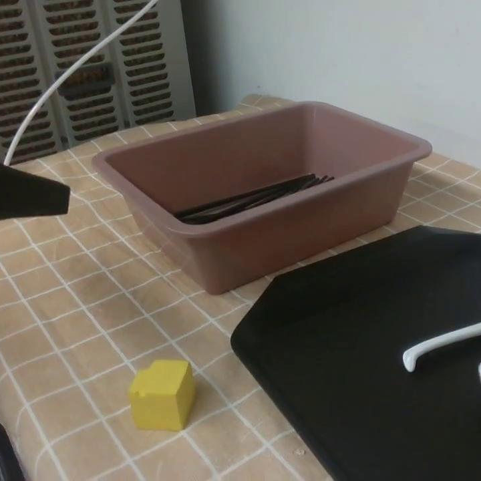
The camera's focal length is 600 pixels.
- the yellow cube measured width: 4.9 centimeters
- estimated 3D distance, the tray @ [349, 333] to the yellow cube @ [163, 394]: 17.0 centimeters
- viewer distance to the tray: 52.4 centimeters
